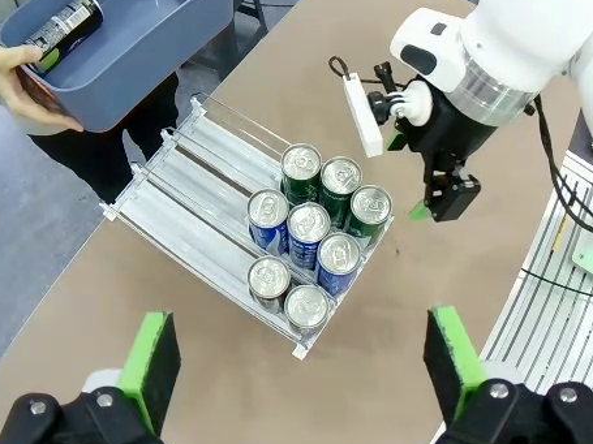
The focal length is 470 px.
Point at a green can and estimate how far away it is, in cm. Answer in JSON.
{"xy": [303, 159], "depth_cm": 59.4}
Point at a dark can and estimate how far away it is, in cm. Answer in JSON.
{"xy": [80, 18], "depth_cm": 56.9}
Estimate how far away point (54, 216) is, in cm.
163.3
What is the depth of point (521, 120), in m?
0.796
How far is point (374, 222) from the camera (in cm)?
56.0
